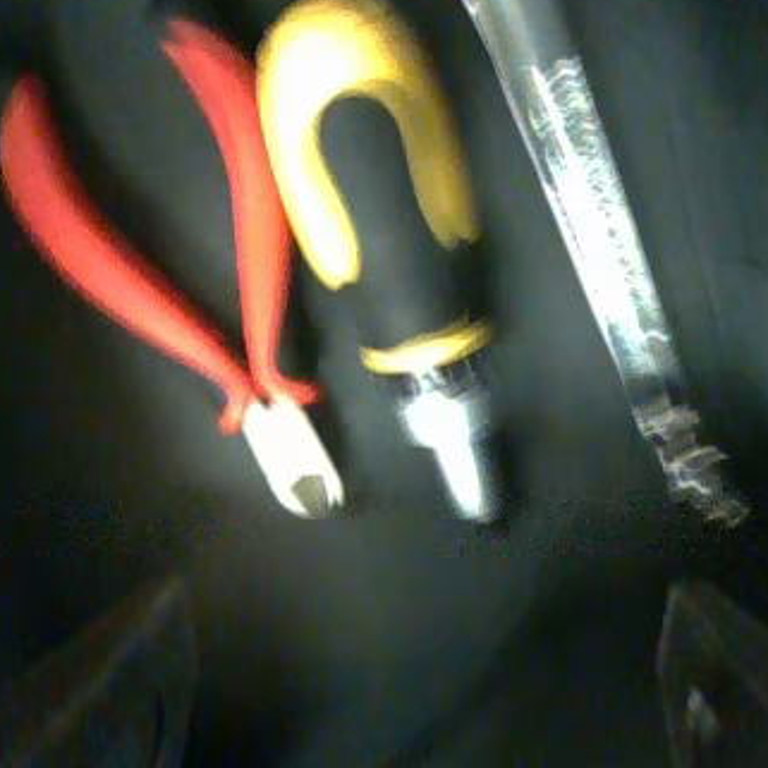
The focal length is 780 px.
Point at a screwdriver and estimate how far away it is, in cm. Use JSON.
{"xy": [367, 156], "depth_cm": 13.5}
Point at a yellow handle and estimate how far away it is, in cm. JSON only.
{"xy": [340, 51], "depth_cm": 13.0}
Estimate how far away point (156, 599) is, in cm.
8.5
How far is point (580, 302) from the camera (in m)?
0.183
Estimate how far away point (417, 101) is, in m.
0.138
